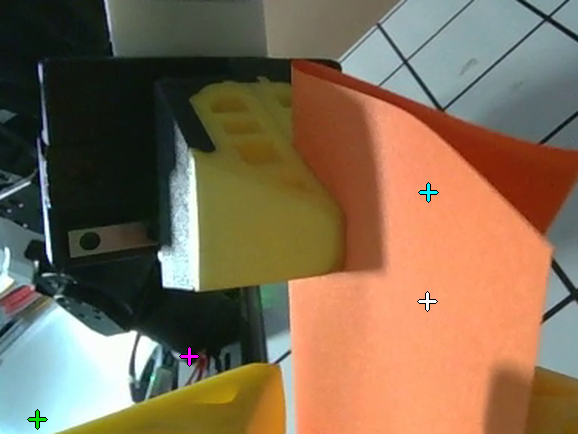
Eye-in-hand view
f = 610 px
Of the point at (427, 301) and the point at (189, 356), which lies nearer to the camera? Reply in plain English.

It's the point at (427, 301).

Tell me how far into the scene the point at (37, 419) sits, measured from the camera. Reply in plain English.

Roughly 67 cm.

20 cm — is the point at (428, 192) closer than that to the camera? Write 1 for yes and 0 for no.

1

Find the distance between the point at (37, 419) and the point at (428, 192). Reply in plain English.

Around 68 cm.

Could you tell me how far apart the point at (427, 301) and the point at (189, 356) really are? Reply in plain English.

40 cm

